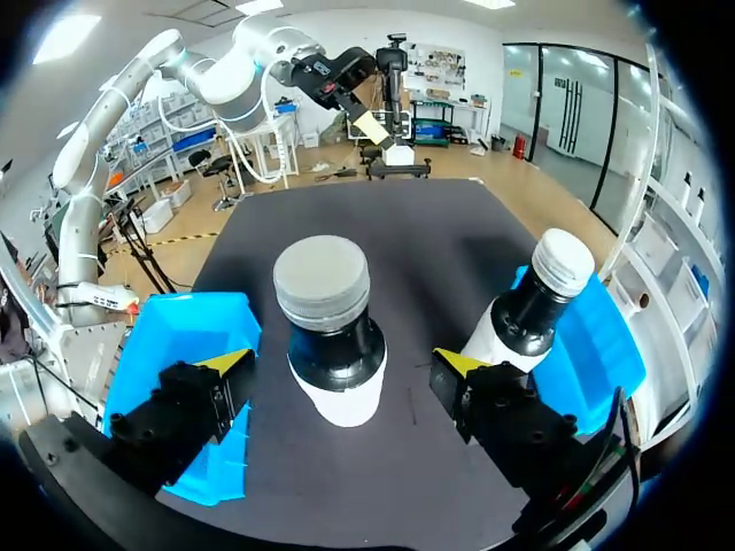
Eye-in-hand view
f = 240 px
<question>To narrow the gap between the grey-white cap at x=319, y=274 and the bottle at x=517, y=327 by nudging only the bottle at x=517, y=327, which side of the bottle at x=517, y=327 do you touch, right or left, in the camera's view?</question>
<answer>Right</answer>
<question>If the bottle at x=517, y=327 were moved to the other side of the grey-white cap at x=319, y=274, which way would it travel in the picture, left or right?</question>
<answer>Left</answer>
